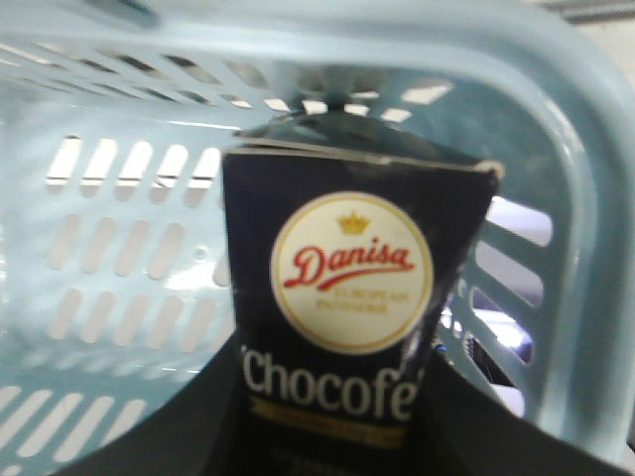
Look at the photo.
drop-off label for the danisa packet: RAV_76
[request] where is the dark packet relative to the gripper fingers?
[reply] held between the fingers
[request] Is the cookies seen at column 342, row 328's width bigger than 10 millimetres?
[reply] Yes
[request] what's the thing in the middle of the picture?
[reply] a dark danisa snack packet
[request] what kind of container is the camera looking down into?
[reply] it's looking into a light blue plastic basket with slotted holes.
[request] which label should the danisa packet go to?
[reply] RAV_76
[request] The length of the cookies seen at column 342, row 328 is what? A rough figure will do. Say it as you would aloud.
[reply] Fifty-eight millimetres
